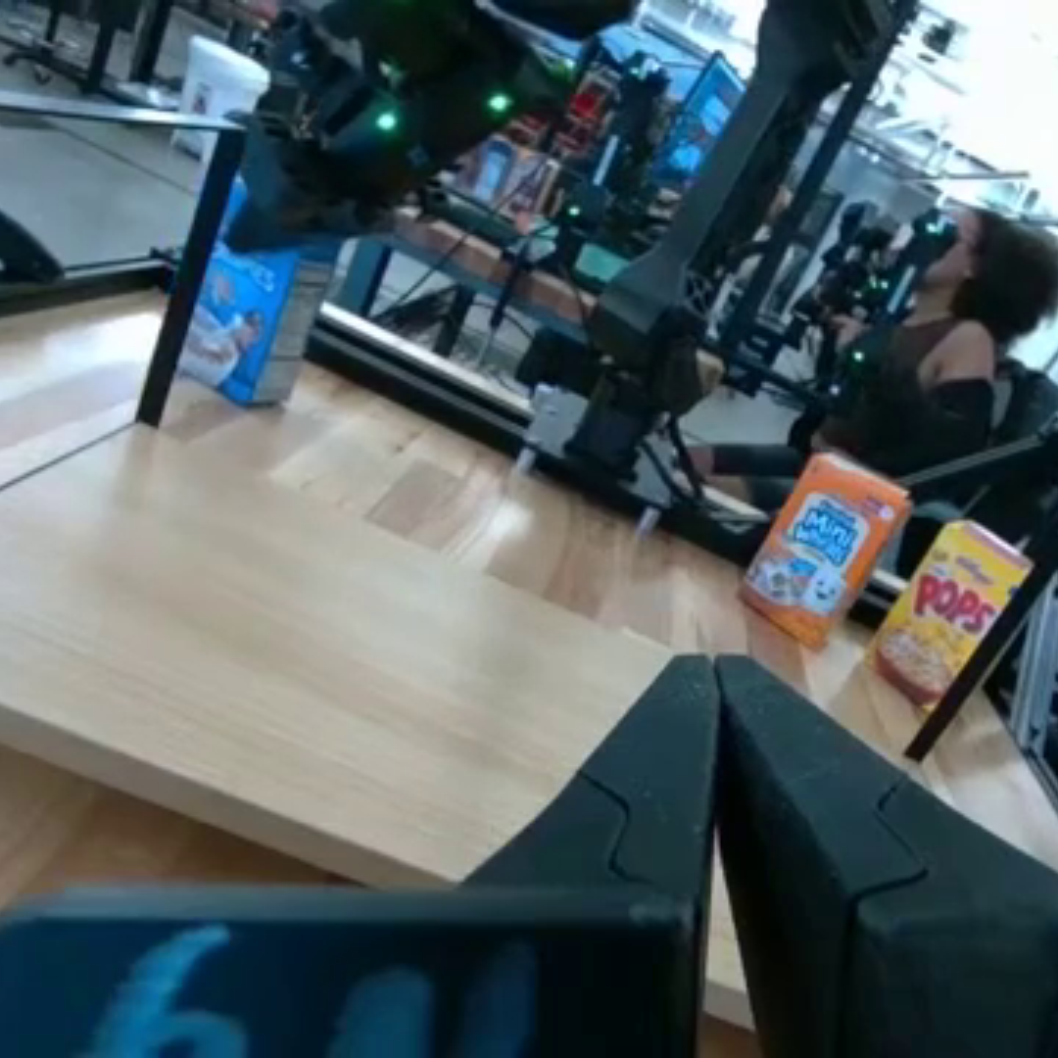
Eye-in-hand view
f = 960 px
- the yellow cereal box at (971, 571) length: 12.9 cm
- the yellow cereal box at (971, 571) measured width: 5.9 cm
